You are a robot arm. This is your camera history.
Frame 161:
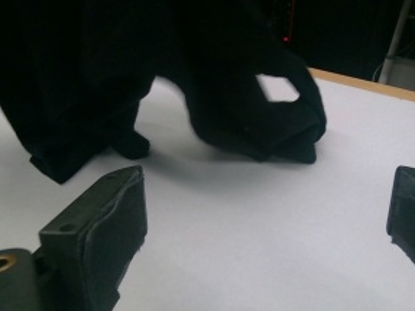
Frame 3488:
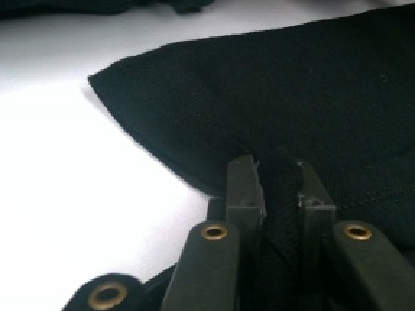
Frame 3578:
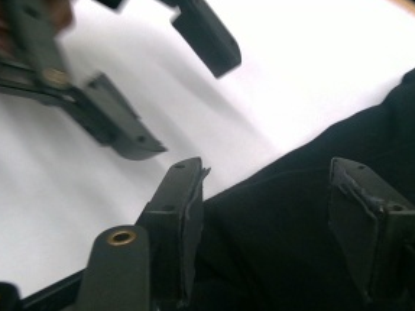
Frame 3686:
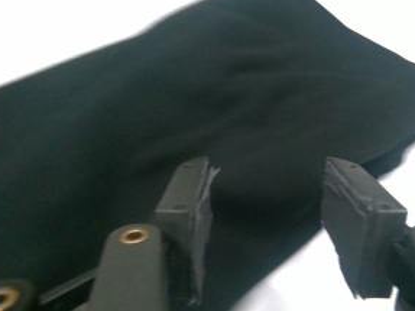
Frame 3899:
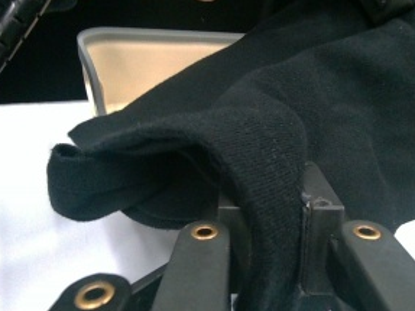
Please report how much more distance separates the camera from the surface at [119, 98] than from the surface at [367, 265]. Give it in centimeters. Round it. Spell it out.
thirty centimetres
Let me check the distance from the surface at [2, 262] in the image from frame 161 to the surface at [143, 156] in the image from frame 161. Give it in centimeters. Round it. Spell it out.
twenty-one centimetres
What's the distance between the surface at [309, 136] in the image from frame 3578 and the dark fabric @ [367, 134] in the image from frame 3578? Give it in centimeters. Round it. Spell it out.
four centimetres
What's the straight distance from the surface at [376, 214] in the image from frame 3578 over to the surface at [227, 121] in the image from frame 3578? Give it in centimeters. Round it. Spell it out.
sixteen centimetres
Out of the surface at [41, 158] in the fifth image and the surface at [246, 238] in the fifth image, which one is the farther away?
the surface at [41, 158] in the fifth image
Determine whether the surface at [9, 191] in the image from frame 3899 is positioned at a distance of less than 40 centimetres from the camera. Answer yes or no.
yes
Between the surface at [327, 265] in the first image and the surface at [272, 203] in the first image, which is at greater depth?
the surface at [272, 203] in the first image
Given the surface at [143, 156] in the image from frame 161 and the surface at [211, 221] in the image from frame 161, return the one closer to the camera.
the surface at [211, 221] in the image from frame 161
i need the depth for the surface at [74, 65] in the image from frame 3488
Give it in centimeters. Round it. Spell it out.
fourteen centimetres
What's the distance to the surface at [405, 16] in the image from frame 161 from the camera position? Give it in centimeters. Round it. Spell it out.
one hundred thirty-four centimetres
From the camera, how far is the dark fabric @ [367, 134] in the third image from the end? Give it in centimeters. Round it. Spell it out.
twenty-two centimetres
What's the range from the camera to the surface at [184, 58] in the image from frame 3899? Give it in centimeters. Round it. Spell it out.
thirty-seven centimetres
